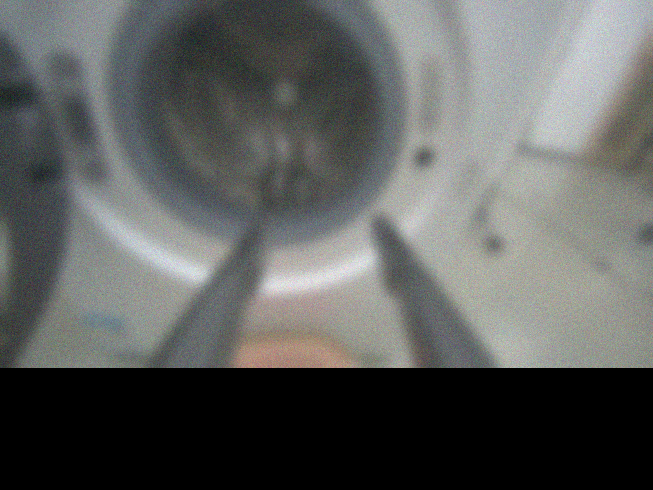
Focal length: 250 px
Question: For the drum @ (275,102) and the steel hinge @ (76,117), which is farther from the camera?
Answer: The drum.

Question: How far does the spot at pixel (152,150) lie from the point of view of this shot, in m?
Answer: 0.295 m.

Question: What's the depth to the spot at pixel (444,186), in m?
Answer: 0.317 m.

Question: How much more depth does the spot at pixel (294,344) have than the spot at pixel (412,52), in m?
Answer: 0.161 m.

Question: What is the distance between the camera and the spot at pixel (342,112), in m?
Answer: 0.625 m.

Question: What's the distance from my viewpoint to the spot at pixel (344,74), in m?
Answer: 0.553 m.

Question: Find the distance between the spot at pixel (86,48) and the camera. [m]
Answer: 0.230 m.

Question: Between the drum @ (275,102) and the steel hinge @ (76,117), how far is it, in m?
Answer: 0.380 m.

